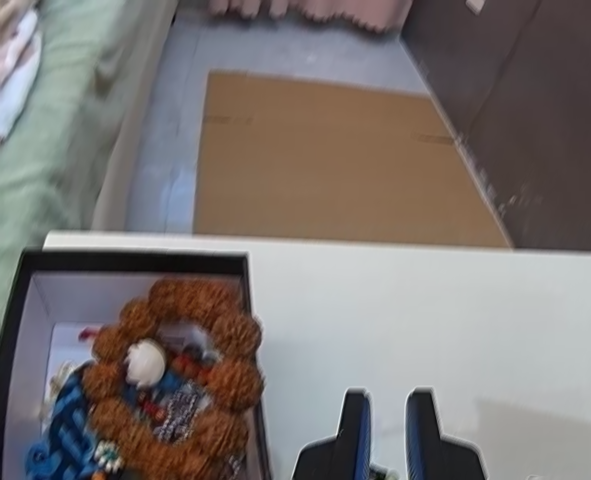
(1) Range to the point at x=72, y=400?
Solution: It's 17.8 centimetres away.
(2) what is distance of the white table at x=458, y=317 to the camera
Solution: About 27.0 centimetres from the camera.
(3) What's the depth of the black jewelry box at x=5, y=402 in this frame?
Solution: About 15.0 centimetres.
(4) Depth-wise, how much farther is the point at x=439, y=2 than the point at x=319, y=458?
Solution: The point at x=439, y=2 is 125.6 centimetres farther back.
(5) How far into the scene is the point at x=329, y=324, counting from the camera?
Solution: I'd estimate 25.4 centimetres.
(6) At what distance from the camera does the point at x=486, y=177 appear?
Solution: That's 109.4 centimetres.
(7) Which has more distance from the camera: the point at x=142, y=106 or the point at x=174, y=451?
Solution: I think the point at x=142, y=106.
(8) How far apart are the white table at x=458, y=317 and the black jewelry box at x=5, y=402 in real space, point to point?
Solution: Just about 24.5 centimetres.
